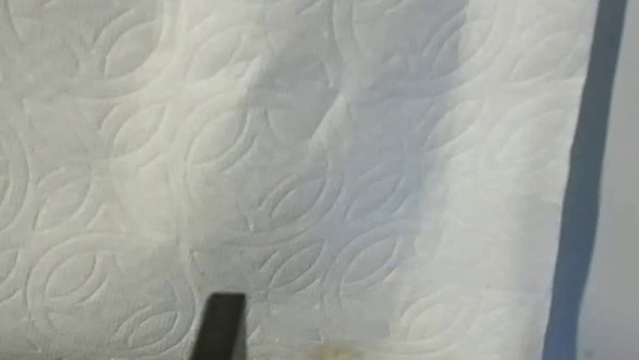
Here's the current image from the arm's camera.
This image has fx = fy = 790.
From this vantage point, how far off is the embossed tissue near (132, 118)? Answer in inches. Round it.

10 inches

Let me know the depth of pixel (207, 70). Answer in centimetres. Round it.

26 centimetres

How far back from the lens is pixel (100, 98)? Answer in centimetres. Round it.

26 centimetres

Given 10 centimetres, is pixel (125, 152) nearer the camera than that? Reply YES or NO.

NO

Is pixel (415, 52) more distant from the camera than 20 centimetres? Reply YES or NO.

YES

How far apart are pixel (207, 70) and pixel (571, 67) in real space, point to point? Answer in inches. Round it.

5 inches

